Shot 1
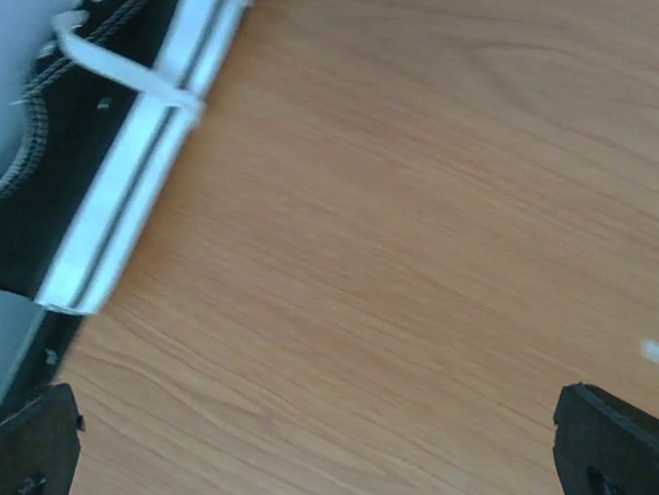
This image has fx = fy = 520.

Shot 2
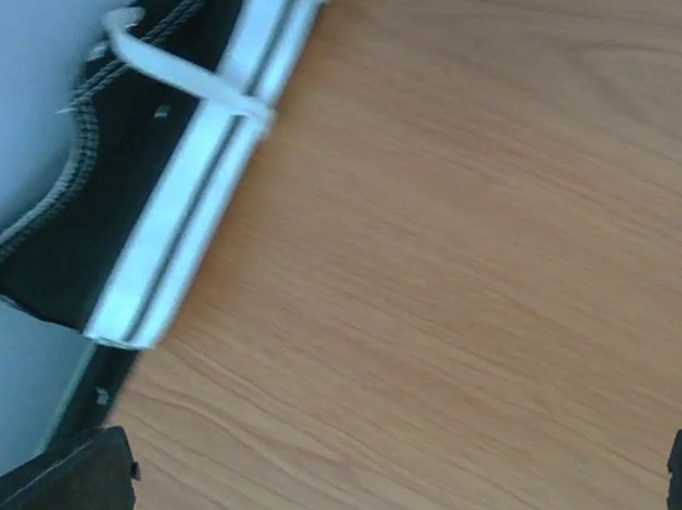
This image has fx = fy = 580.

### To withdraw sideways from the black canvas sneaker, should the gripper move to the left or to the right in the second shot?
right

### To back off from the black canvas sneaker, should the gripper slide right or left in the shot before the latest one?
right

